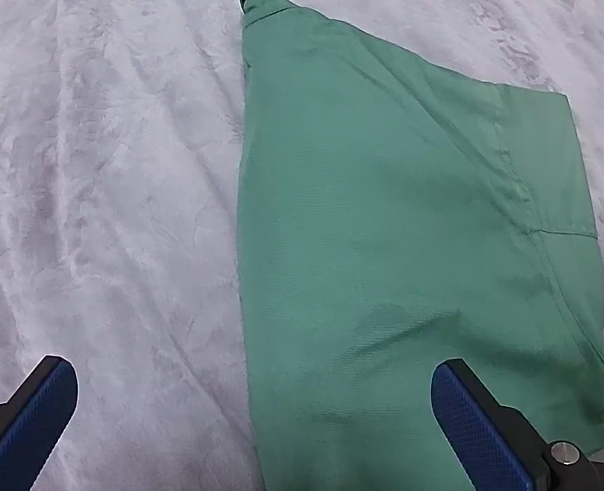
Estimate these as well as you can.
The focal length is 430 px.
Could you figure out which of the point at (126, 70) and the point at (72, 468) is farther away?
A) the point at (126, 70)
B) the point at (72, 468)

A) the point at (126, 70)

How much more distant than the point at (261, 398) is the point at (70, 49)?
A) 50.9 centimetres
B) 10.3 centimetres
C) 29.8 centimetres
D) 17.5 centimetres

B) 10.3 centimetres

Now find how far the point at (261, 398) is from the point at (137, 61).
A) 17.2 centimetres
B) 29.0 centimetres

B) 29.0 centimetres

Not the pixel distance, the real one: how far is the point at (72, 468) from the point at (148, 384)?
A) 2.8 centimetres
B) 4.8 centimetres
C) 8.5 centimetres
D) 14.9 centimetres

C) 8.5 centimetres

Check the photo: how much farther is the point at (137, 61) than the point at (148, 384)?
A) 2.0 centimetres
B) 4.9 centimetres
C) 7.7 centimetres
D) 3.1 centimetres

C) 7.7 centimetres

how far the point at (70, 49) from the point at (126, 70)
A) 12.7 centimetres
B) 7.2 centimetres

B) 7.2 centimetres

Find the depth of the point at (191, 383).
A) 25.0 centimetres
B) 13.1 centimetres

A) 25.0 centimetres

